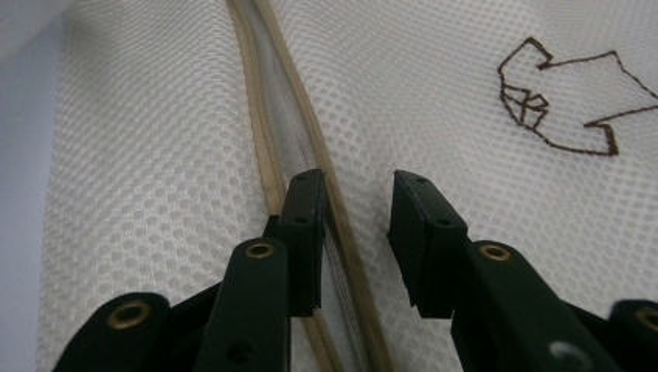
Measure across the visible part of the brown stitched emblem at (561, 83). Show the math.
Actual span ≈ 4.9 cm
Edge pixels: (519, 47), (611, 126)
Apparent span = √((611 − 519)² + (126 − 47)²) = 121 px
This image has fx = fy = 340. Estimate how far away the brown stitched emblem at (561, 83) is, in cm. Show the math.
Distance = focal length × actual span ÷ apparent span = 340 × 4.9 ÷ 121 = 13.8 cm
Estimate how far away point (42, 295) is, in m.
0.086
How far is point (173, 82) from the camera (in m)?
0.121
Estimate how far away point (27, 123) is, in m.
0.126
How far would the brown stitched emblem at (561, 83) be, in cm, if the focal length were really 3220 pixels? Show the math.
Distance = focal length × actual span ÷ apparent span = 3220 × 4.9 ÷ 121 = 130.4 cm
